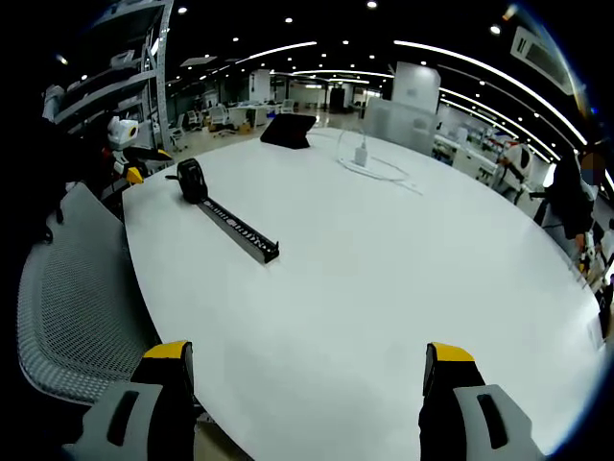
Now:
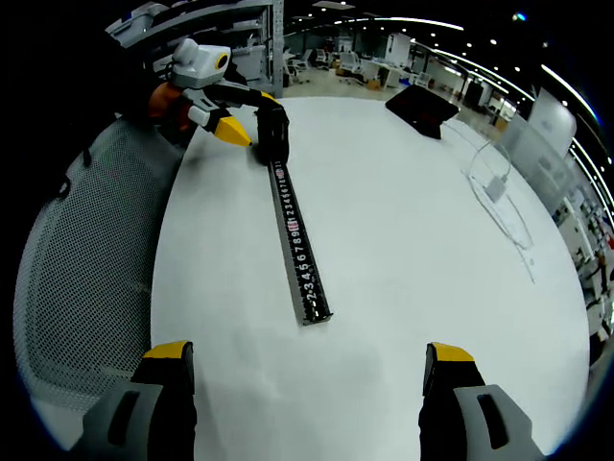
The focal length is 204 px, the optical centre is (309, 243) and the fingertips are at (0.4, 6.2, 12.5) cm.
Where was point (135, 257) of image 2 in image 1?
[113, 283]
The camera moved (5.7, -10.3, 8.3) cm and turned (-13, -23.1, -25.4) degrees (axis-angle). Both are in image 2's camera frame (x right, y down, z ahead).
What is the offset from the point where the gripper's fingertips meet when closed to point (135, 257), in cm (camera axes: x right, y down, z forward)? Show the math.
Same point in image 1: (113, 283)
Lens distortion: too large to triangulate
Depth ≈ 19.1 cm
Right of the camera ≈ -22.3 cm
Down from the camera ≈ 1.9 cm
From the fingertips = (right, down, depth) − fingertips = (-22.3, 1.9, 19.1) − (0.4, 6.2, 12.5) = (-22.7, -4.3, 6.6) cm
Between the fingers? no
